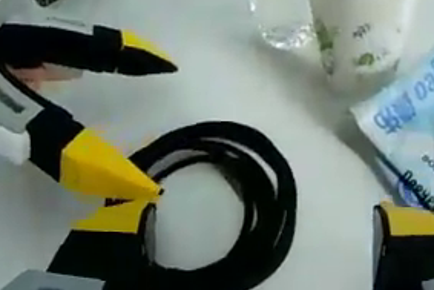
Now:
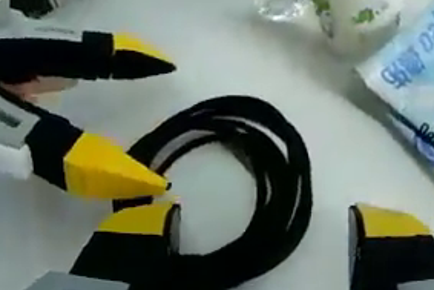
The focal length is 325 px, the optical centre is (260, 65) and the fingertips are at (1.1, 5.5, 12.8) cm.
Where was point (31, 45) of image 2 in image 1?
[42, 33]
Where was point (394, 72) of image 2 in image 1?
[387, 118]
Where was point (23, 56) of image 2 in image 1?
[34, 43]
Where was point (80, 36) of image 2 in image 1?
[91, 29]
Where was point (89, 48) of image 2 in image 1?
[99, 42]
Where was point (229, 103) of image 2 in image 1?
[224, 128]
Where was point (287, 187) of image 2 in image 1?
[273, 219]
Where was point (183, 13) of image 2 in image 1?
[188, 24]
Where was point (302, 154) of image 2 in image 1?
[291, 186]
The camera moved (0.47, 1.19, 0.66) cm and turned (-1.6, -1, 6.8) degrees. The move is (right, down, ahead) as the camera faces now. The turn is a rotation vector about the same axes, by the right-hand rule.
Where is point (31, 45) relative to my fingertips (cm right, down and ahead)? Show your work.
Same point in image 1: (42, 33)
Lens distortion: too large to triangulate
Depth by eye ≈ 16.4 cm
Right of the camera ≈ -14.2 cm
Down from the camera ≈ -1.2 cm
Offset = (right, down, depth) - fingertips = (-14.2, -1.2, 16.4) - (1.1, 5.5, 12.8) = (-15.3, -6.7, 3.6) cm
Between the fingers? no
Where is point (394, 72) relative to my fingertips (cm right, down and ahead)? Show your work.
Same point in image 1: (387, 118)
Lens distortion: too large to triangulate
Depth by eye ≈ 16.1 cm
Right of the camera ≈ 7.1 cm
Down from the camera ≈ 0.4 cm
Offset = (right, down, depth) - fingertips = (7.1, 0.4, 16.1) - (1.1, 5.5, 12.8) = (6.0, -5.1, 3.3) cm
Between the fingers? no
